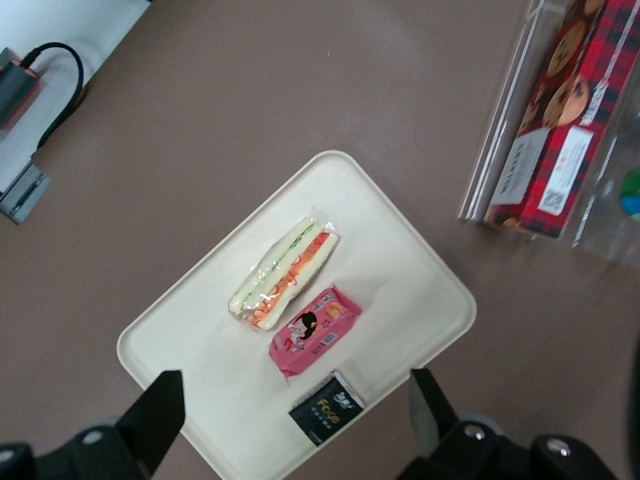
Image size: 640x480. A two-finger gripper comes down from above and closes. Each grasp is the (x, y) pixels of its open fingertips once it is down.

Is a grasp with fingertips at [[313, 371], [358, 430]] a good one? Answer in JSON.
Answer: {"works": true}

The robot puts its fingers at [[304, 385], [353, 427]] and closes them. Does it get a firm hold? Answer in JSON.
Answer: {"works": true}

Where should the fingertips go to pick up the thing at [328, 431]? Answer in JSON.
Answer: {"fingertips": [[322, 367], [368, 420]]}

